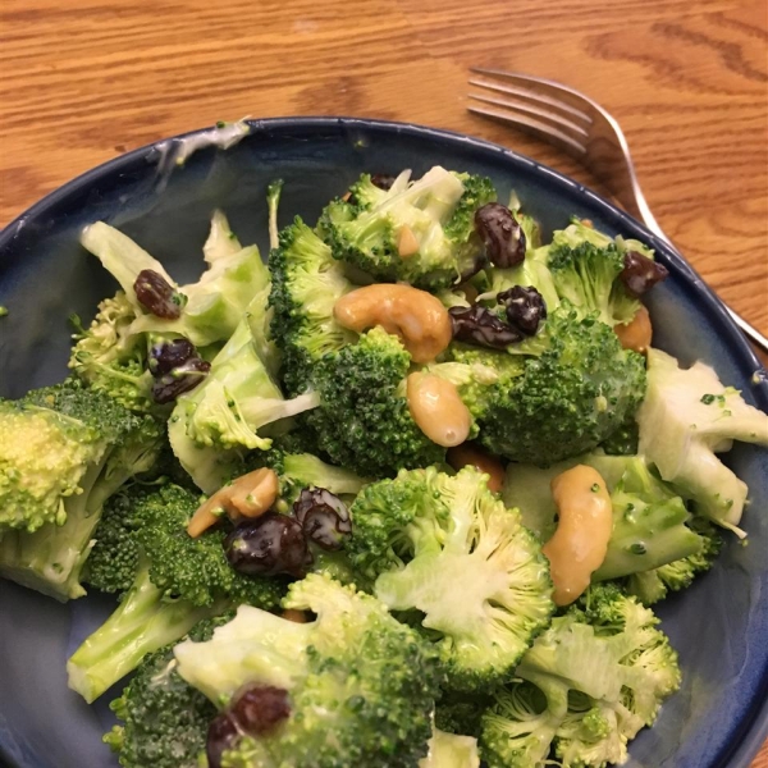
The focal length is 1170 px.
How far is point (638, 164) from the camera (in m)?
0.28
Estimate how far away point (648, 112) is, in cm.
28.0
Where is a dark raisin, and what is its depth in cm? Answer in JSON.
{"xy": [269, 547], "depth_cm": 21.2}
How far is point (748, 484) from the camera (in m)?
0.24
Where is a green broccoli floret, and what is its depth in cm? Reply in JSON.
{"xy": [453, 567], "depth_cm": 20.6}
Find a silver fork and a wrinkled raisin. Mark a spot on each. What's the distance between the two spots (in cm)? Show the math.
Silver fork: pixel (577, 142), depth ≈ 26.9 cm
Wrinkled raisin: pixel (481, 328), depth ≈ 22.2 cm
Difference in the image plane ≈ 5.2 cm
Depth difference = 26.9 - 22.2 = 4.7 cm
Straight-line distance = √(difference in the image plane² + depth difference²) = √(5.2² + 4.7²) = 7.0 cm
